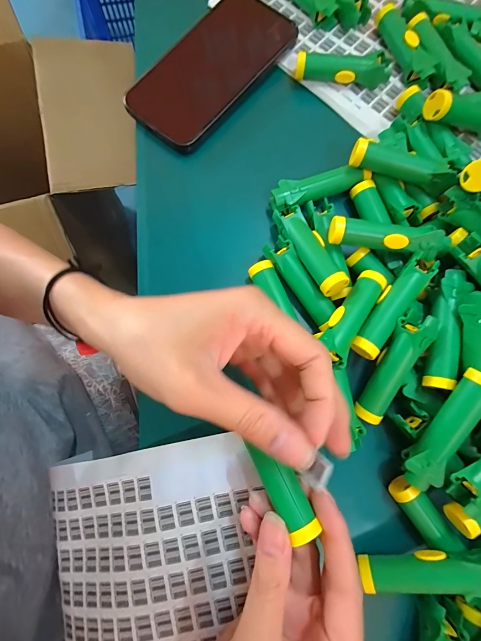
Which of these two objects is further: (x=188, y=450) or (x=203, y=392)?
(x=188, y=450)

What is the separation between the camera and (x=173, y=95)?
31.9cm

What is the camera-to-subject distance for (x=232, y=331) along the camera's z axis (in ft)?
0.493

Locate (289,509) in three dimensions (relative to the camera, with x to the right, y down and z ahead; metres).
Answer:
(0.026, 0.099, 0.164)

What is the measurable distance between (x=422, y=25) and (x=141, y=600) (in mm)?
501

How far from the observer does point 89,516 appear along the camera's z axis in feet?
0.739

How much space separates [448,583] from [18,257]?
0.333 m

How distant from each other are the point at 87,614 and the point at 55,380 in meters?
0.201

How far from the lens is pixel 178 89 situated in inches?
12.53

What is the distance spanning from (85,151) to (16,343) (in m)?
0.386

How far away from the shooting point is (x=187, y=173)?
0.945ft

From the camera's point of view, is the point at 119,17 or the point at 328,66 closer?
the point at 328,66

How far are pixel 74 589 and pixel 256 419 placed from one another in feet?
0.668

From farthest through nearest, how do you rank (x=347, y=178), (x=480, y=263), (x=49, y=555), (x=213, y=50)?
(x=213, y=50)
(x=49, y=555)
(x=347, y=178)
(x=480, y=263)

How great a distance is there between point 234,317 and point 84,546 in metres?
0.209

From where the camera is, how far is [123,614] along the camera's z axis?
0.201 metres

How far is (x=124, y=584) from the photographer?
0.671ft

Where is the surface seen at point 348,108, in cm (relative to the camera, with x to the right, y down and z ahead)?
(9.7, -19.2, 28.1)

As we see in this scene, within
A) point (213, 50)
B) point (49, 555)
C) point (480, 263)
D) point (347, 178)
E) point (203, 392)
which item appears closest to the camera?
point (203, 392)

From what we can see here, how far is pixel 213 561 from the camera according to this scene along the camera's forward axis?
200 millimetres

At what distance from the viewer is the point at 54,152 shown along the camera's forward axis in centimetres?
53.2

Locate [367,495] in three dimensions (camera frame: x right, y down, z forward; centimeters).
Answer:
(8.9, 12.2, 21.8)

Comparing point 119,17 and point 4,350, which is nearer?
point 4,350
